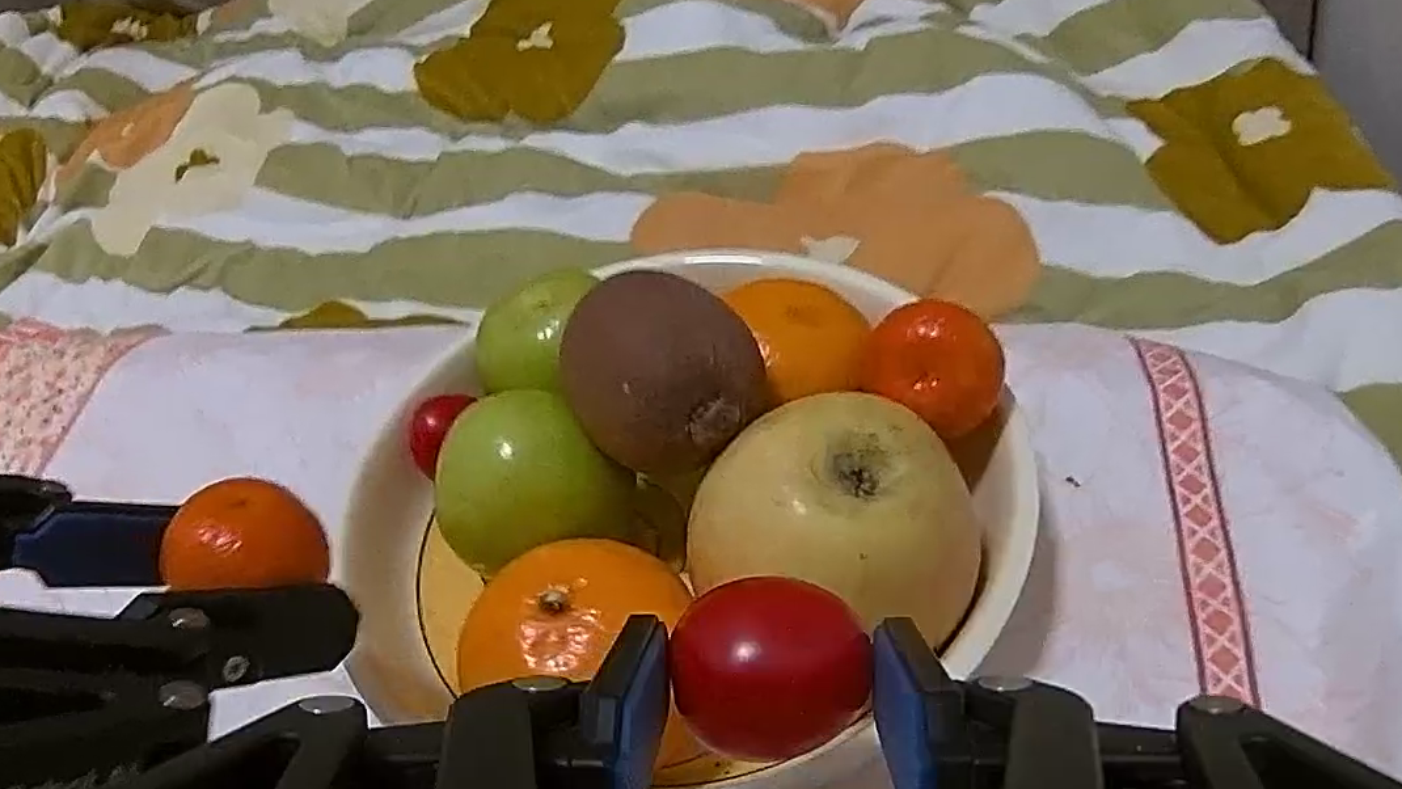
[request] Suppose a depth sensor read the red cherry tomato seen at x=765, y=658 as exactly as far away as the kiwi, and the reading for the kiwi was accurate. Was the reading for the red cherry tomato seen at x=765, y=658 too high or too low?
(1) too high
(2) too low
[reply] 1
[request] Suppose a person claims the red cherry tomato seen at x=765, y=658 is farther from the lens than the pale yellow apple. Is that person right or wrong?
(1) wrong
(2) right
[reply] 1
